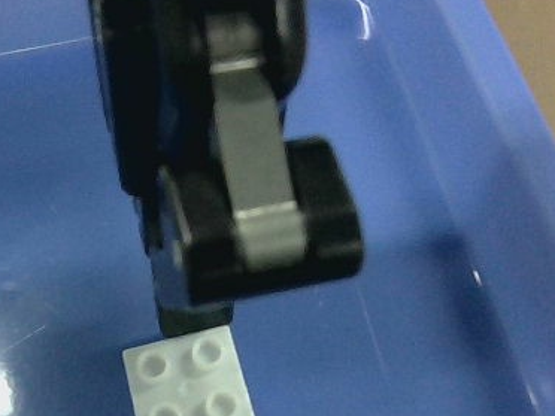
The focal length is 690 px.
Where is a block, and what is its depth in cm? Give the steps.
Location: (194, 413)
Edges: (134, 410), (244, 384)
Apparent span = sqrt((244 - 134)^2 + (410 - 384)^2) = 113 px
Physical span: about 3.2 cm
Depth = focal length * physical span / apparent span = 690 * 3.2 / 113 = 19.5 cm
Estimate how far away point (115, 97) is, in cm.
12.7
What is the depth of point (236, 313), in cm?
22.5
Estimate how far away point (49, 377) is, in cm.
22.0
